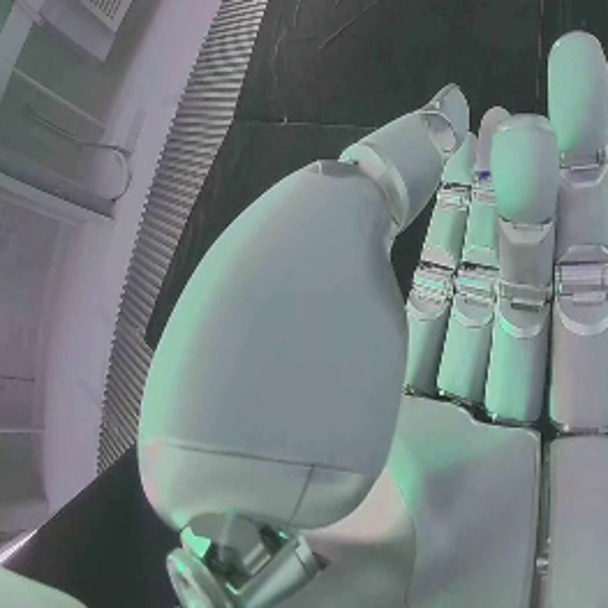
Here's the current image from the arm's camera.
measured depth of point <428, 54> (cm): 68.7
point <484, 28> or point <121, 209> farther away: point <121, 209>
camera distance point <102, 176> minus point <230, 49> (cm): 38.1
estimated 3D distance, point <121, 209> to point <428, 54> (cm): 148.5
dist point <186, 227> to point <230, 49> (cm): 66.0
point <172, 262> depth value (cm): 115.6
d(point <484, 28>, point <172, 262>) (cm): 121.4
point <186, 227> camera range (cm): 114.4
